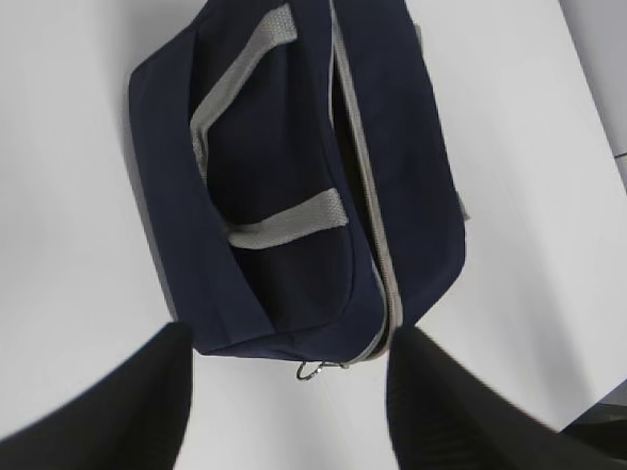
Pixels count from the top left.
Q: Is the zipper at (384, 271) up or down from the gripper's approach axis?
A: down
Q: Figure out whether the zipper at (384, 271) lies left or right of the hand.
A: right
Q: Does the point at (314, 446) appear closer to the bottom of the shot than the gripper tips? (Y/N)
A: Y
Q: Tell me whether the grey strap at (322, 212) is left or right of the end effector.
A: right
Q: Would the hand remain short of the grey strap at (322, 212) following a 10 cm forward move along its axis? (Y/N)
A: Y
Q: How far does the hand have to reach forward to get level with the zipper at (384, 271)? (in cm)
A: roughly 15.3 cm
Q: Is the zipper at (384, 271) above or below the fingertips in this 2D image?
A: above
